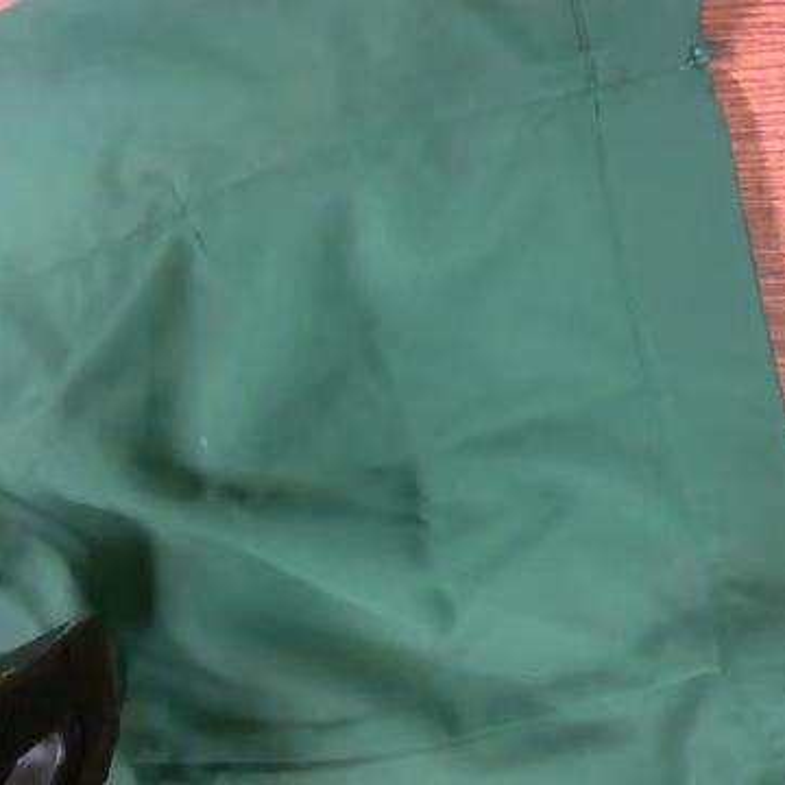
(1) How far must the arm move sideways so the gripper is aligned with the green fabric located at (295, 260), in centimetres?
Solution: Left by 7.8 cm
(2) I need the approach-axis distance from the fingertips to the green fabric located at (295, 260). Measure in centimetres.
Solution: Roughly 21.9 cm
